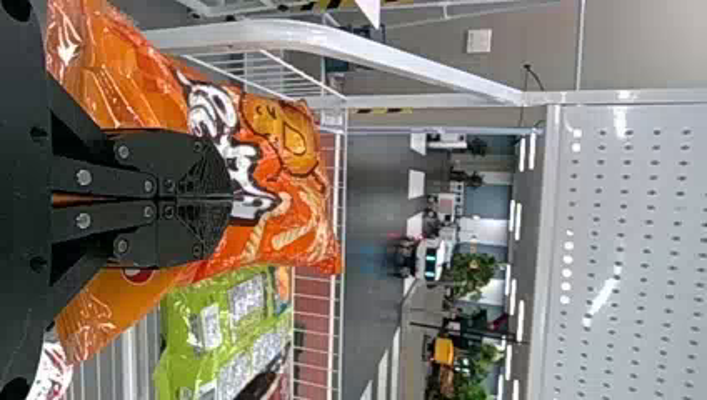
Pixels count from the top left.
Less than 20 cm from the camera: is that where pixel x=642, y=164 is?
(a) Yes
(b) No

(b) No

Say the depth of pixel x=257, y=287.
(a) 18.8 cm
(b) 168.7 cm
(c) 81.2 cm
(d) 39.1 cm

(d) 39.1 cm

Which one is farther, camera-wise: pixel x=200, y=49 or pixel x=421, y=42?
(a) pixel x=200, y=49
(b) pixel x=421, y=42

(b) pixel x=421, y=42

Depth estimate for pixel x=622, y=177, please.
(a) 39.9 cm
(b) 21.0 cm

(a) 39.9 cm

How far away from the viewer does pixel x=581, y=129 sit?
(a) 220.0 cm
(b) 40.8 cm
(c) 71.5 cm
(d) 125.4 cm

(b) 40.8 cm

